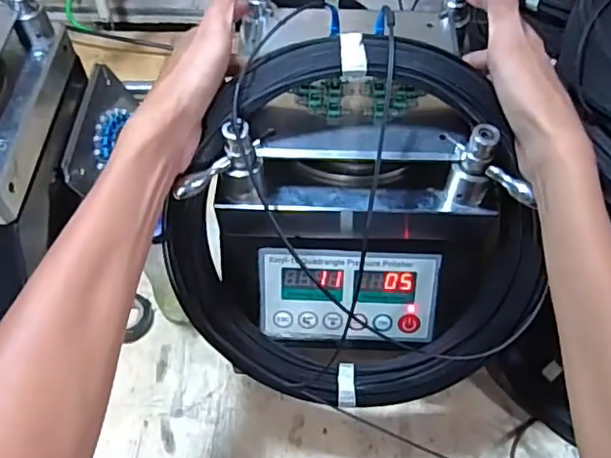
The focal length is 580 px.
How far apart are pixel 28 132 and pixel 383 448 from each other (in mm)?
448

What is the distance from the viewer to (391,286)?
50.3 cm

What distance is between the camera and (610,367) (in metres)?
0.320

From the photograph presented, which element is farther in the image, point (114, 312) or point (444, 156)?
point (444, 156)

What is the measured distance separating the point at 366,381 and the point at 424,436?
0.146m

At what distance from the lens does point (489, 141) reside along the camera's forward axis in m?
0.404

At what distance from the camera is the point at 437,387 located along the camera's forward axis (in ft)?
1.570

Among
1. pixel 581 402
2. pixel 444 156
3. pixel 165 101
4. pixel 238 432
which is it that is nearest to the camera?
pixel 581 402

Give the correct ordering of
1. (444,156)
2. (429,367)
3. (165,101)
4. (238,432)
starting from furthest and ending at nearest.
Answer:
(238,432), (429,367), (444,156), (165,101)

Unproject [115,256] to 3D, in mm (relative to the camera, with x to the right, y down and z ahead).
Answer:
(-111, 16, 341)

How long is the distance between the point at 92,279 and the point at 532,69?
300 mm

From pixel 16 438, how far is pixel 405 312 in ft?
1.069

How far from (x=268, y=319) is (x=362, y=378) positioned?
0.096m

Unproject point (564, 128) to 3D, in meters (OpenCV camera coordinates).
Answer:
(0.160, -0.062, 0.363)

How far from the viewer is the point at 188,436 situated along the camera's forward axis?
59.0cm

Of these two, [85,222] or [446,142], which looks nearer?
[85,222]

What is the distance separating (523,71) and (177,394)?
455 mm

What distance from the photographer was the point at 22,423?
0.922 ft

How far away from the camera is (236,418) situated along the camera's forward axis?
1.960 feet

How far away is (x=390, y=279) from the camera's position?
1.646 ft

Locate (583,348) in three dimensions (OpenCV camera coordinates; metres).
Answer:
(0.159, 0.068, 0.336)

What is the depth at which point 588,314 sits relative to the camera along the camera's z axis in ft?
1.102

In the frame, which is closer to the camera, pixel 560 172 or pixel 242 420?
pixel 560 172
